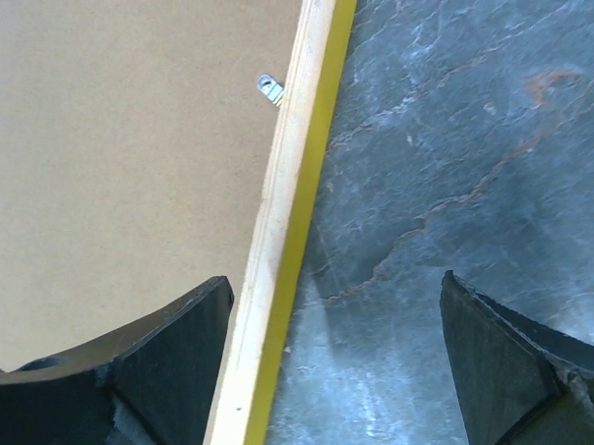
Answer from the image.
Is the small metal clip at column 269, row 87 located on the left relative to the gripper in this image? Yes.
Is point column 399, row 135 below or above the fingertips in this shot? Above.
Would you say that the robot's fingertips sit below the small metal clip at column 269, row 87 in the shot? Yes.
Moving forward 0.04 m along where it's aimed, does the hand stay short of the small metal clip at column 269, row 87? Yes.
